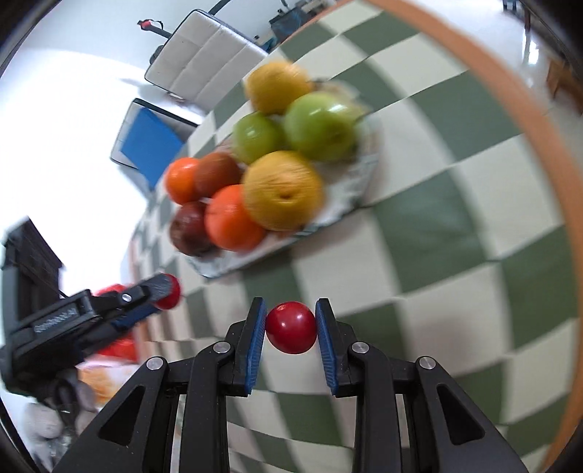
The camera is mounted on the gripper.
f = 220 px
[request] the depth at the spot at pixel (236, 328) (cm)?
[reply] 9.7 centimetres
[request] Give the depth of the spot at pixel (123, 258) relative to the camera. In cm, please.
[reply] 74.4 centimetres
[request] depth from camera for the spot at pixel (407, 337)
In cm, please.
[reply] 14.8 centimetres
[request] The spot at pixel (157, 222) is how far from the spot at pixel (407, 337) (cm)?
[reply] 52.8 centimetres
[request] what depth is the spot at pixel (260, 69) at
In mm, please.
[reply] 154 millimetres
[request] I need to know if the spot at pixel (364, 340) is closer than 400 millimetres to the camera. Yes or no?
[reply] Yes
